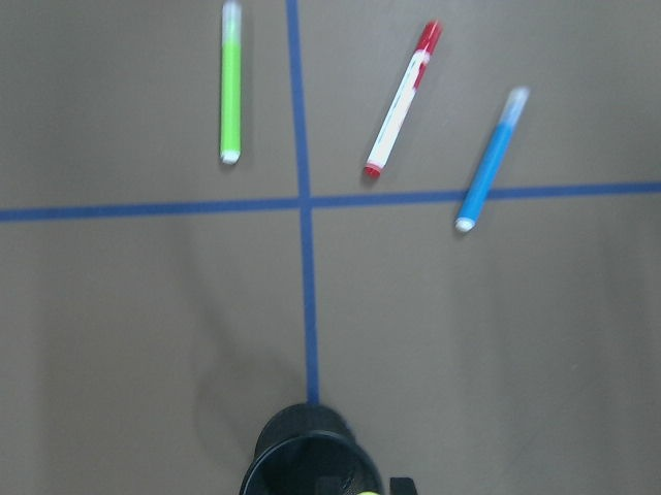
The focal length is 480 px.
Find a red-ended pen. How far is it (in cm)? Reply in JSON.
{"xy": [377, 159], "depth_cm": 41.1}
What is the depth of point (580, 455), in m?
0.414
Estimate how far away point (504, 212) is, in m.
0.431
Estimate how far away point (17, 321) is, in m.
0.381
